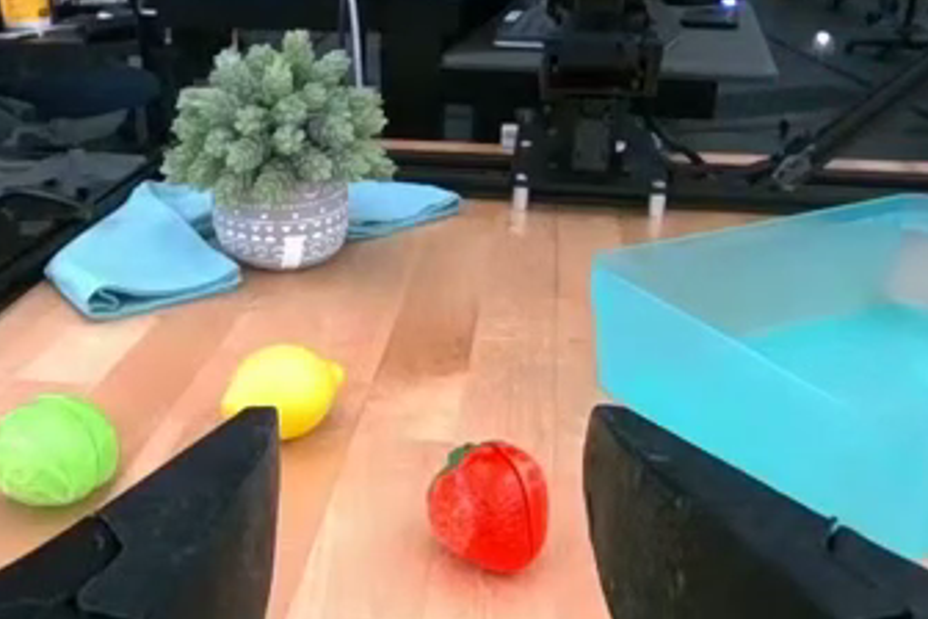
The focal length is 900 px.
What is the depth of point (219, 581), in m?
0.07
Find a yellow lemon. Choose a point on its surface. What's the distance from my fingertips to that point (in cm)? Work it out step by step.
Where the fingertips would meet: pixel (439, 447), depth ≈ 11.0 cm
Yellow lemon: pixel (283, 379), depth ≈ 40.3 cm
Forward = object depth − fingertip depth = 40.3 − 11.0 = 29.3 cm
Right of the fingertips ≈ -4.3 cm
Down from the fingertips ≈ 2.1 cm
Total distance = √(forward² + right² + down²) = √(29.3² + (-4.3)² + 2.1²) = 29.7 cm
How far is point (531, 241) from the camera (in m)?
0.66
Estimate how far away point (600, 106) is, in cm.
70.2
